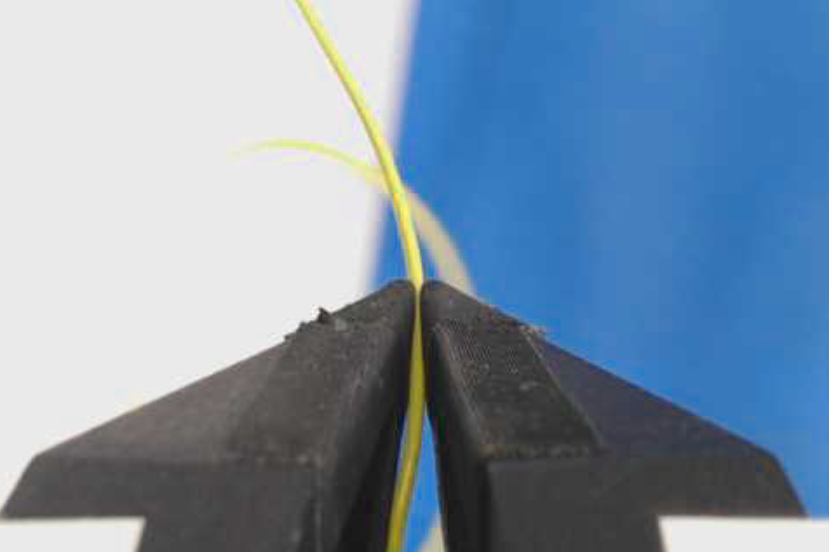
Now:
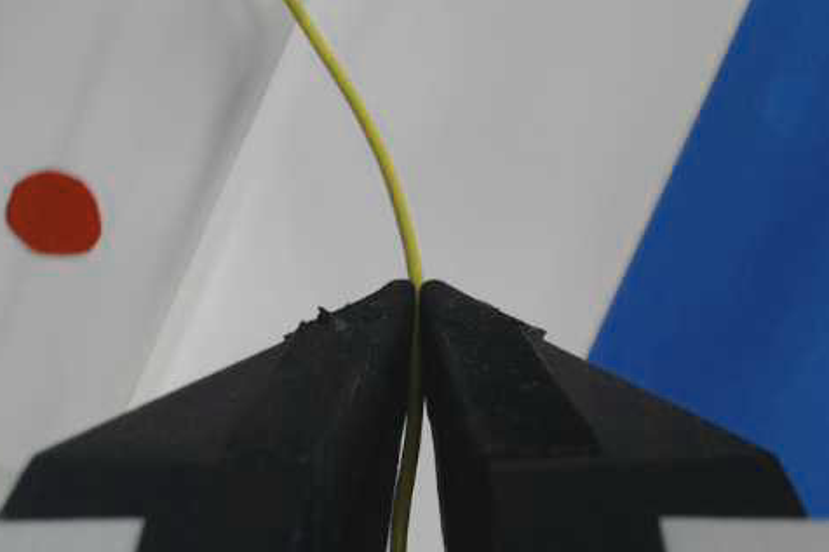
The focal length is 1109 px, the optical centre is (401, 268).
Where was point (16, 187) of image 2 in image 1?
out of view
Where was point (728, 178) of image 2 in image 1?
out of view
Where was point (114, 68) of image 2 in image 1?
out of view
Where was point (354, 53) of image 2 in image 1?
out of view
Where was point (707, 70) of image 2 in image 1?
out of view
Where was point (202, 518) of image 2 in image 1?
on the gripper
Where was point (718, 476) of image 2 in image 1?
on the gripper
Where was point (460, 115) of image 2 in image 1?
out of view
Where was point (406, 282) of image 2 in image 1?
on the gripper
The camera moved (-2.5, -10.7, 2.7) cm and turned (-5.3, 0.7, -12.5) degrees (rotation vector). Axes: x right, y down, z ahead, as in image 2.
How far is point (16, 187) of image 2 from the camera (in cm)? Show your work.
Same point in image 1: out of view, so can't triangulate
Depth ~ 19.0 cm
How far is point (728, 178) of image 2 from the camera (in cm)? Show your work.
Same point in image 1: out of view, so can't triangulate
Depth ~ 25.3 cm
